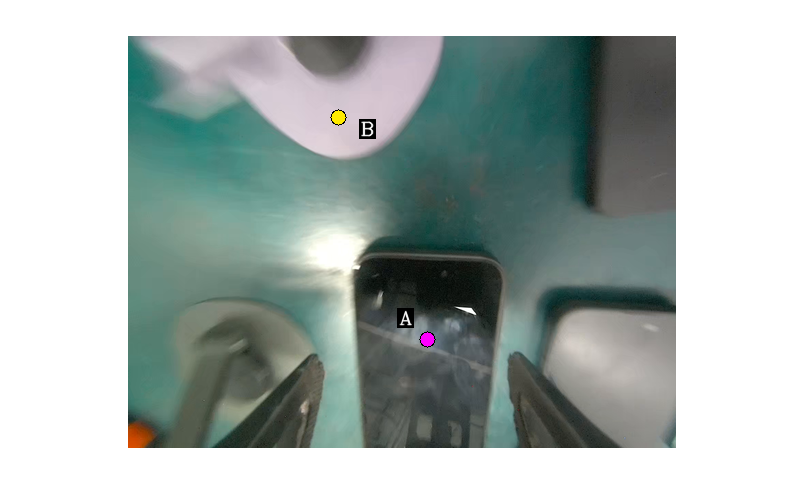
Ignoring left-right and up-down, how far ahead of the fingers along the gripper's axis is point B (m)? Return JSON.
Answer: {"answer_m": 0.053}
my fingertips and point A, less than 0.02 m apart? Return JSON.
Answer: {"answer": false}
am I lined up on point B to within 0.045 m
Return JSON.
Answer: {"answer": false}
